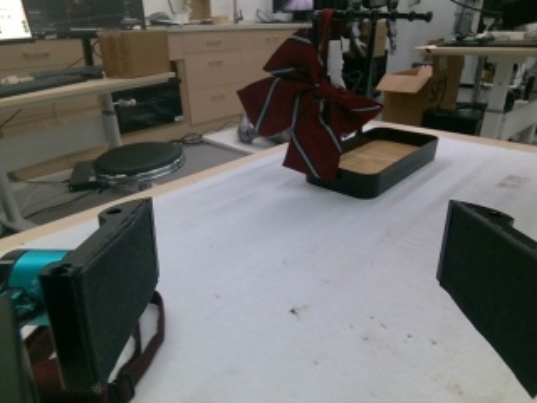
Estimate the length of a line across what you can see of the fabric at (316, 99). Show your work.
Actual size ≈ 11.7 cm
Opposite edges: (277, 49), (344, 135)
Size in the image = √((344 - 277)² + (135 - 49)²) = 109 px
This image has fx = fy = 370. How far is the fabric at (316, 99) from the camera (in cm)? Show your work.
Depth = focal length × actual size / size in the image = 370 × 11.7 / 109 = 39.7 cm
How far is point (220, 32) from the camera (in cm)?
287.3
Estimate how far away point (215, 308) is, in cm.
25.7
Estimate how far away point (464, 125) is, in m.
2.015
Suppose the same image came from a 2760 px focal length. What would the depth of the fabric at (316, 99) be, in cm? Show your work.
Depth = focal length × actual size / size in the image = 2760 × 11.7 / 109 = 296.3 cm
